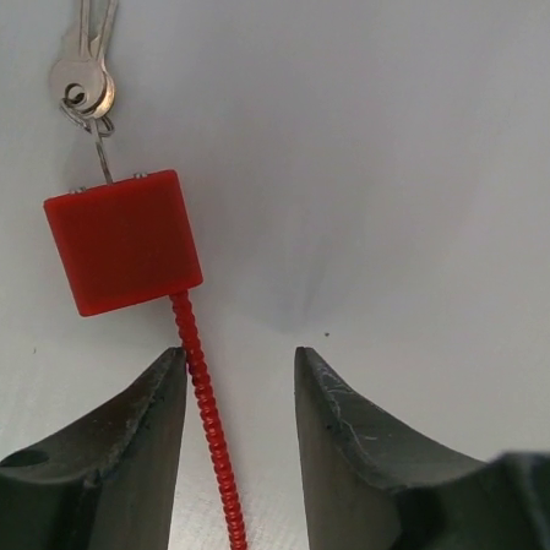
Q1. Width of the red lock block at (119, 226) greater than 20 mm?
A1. yes

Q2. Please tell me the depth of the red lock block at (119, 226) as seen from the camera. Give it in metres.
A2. It's 0.129 m away.

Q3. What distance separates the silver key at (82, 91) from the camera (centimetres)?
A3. Approximately 13.7 cm.

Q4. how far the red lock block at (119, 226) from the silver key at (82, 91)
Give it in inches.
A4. It's about 1.5 in.

